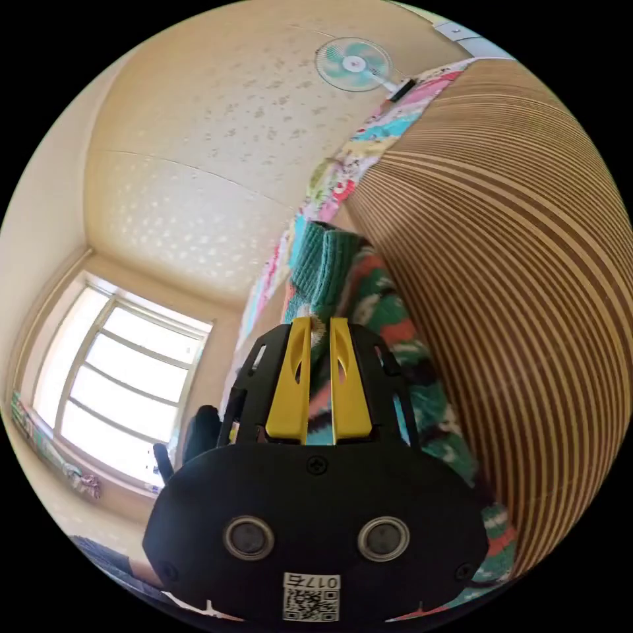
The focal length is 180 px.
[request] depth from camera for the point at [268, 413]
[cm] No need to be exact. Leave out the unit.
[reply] 7
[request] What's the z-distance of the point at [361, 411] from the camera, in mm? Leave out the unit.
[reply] 65
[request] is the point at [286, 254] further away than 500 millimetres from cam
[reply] yes
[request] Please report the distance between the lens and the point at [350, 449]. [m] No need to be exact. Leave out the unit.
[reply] 0.05
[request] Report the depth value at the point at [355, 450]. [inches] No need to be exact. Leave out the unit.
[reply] 2
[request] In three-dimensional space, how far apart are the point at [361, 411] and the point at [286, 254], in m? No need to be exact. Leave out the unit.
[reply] 1.01
